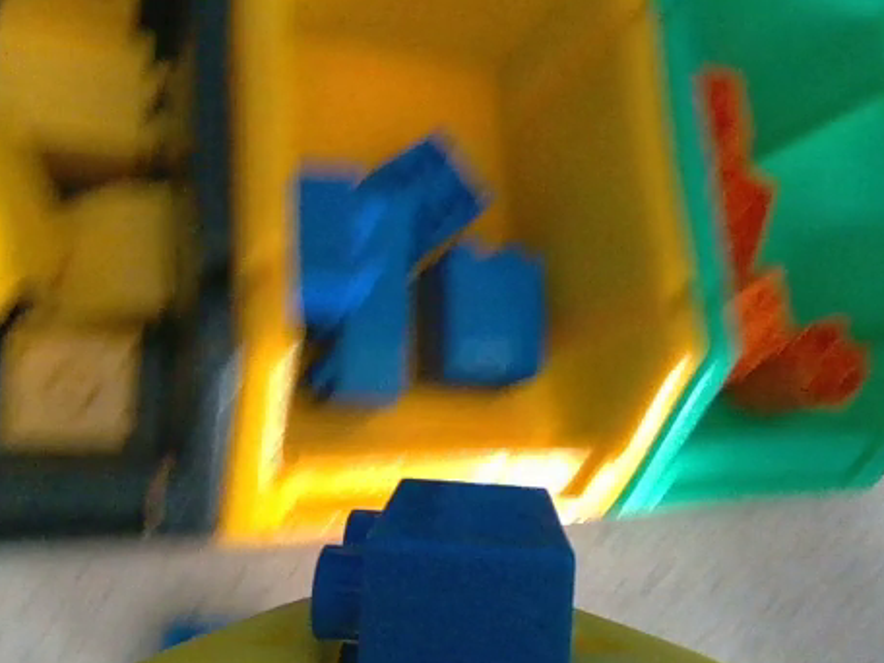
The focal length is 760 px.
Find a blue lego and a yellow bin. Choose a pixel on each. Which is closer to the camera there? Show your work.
Blue lego: at (452, 584), depth ≈ 6.6 cm
Yellow bin: at (491, 26), depth ≈ 25.8 cm
Compare the depths: 6.6 < 25.8
Closer to the camera: blue lego
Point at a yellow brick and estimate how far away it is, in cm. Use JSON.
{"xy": [68, 390], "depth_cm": 20.2}
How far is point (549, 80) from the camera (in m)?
0.253
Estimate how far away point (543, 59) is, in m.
0.256
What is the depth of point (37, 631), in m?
0.200
